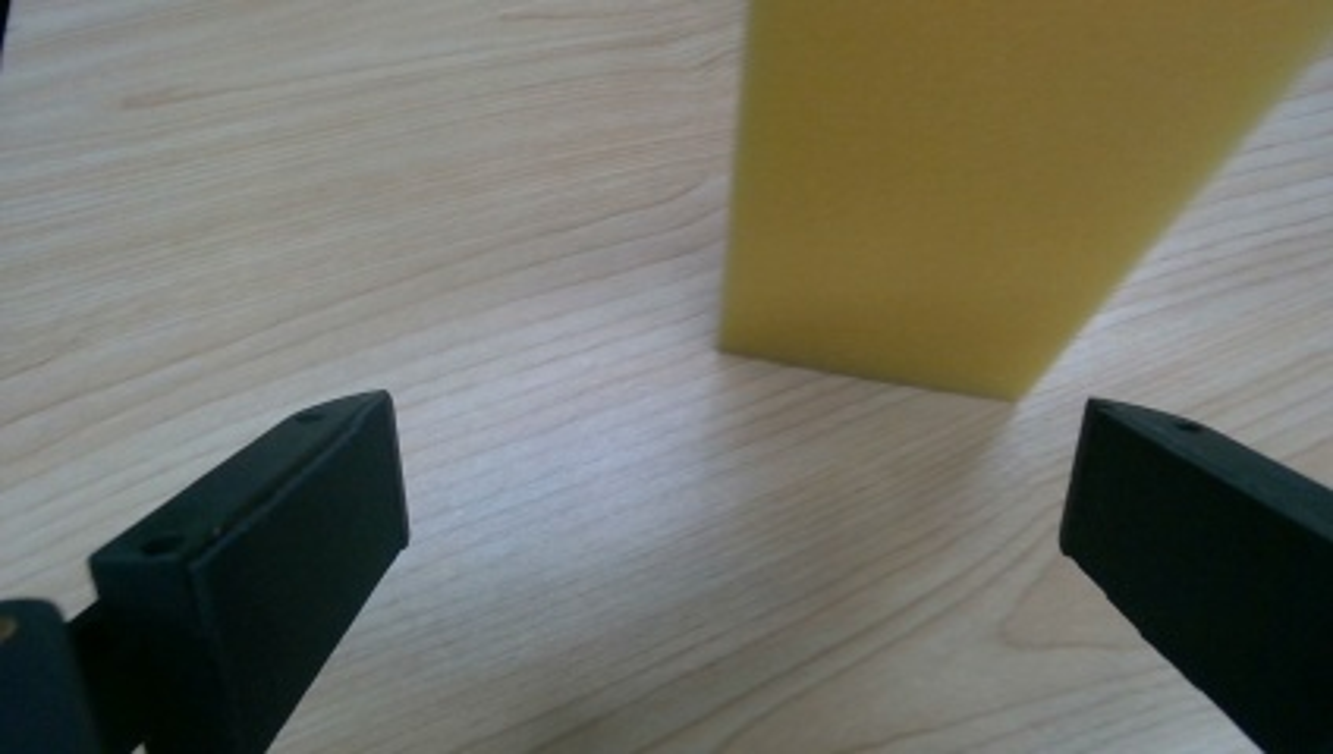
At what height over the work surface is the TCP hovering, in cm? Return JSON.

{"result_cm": 3.3}

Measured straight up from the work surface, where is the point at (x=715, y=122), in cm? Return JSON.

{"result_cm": 0.0}

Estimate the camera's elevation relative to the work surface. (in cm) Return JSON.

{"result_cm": 13.5}

